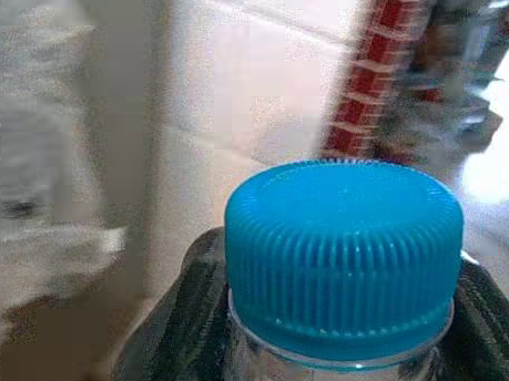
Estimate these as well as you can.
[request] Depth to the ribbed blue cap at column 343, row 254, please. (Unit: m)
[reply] I'd say 0.056 meters.
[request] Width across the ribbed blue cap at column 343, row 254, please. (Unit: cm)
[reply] 3.3 centimeters or so.
